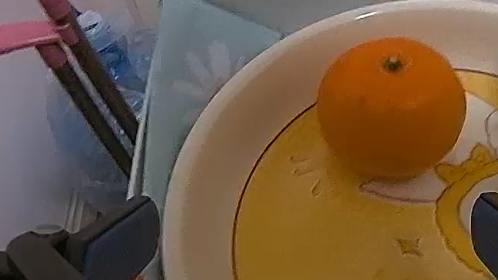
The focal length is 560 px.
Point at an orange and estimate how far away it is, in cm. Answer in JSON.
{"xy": [392, 108], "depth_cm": 19.6}
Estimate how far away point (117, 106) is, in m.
0.470
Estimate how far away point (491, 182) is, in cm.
21.4
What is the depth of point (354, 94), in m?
0.200
